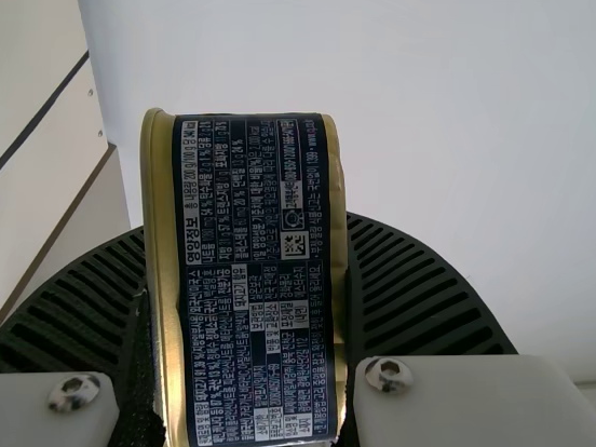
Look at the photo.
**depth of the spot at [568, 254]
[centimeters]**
90.1 cm

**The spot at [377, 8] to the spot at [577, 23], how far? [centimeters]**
28.2 cm

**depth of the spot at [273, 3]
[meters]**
0.617 m

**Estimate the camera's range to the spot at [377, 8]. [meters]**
0.601 m

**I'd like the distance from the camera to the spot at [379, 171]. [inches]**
32.0 in

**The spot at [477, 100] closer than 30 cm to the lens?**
no

